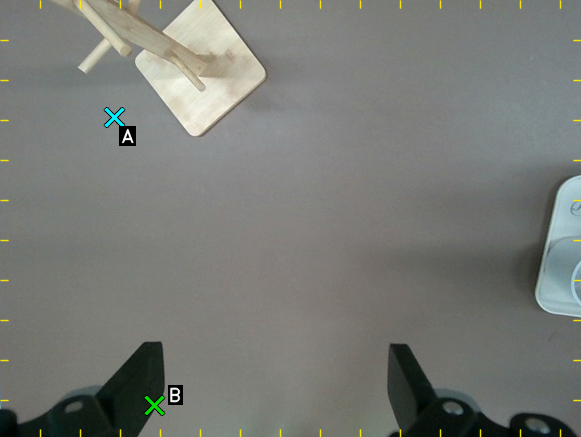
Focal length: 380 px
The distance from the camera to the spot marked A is 0.661 metres.
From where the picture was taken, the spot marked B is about 0.141 metres away.
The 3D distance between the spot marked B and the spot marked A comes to 0.626 metres.
